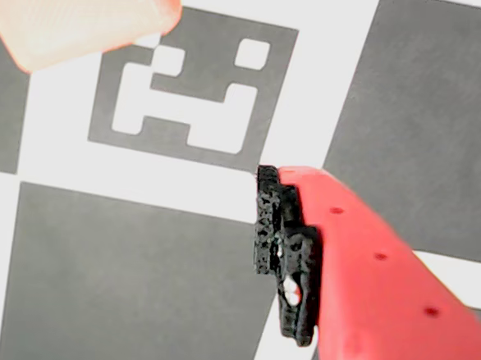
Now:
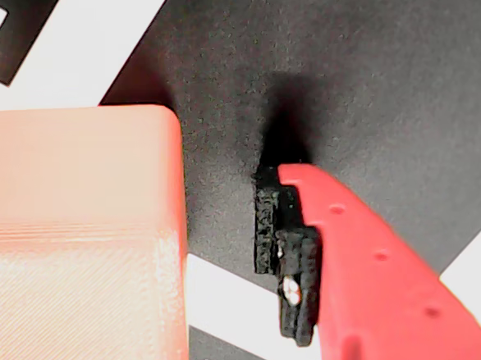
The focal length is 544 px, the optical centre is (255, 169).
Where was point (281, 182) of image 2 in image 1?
on the gripper
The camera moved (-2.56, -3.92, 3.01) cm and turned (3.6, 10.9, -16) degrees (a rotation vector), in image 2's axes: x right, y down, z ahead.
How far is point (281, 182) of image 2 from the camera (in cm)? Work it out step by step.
In image 1: it moves with the camera, so can't triangulate
Estimated depth ≈ 12.7 cm
